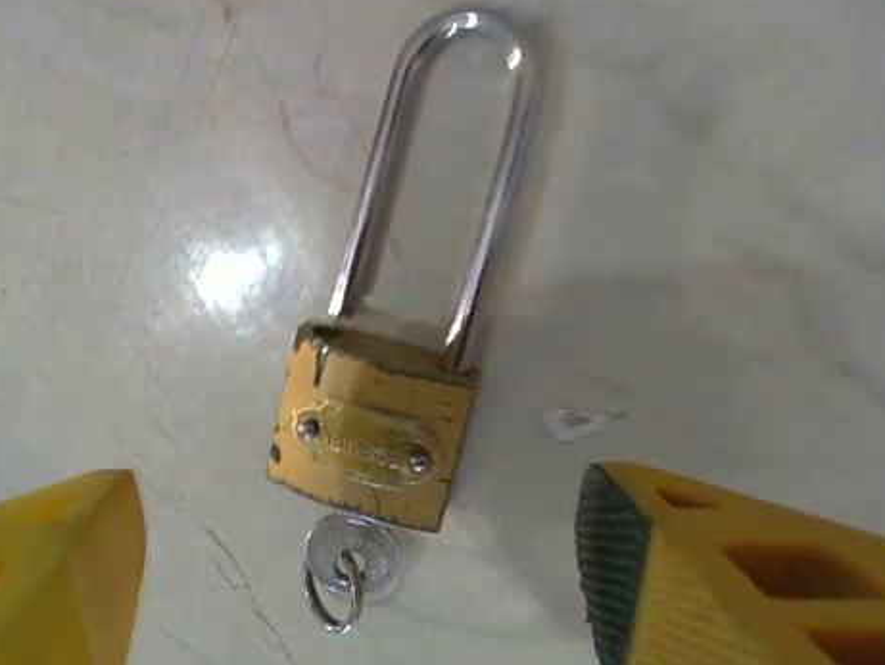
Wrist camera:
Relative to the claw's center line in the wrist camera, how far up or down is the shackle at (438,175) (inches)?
up 1.0in

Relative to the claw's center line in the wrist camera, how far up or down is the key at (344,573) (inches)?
down 1.6in

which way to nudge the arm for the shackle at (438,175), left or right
right

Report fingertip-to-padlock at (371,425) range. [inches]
approximately 0.8in

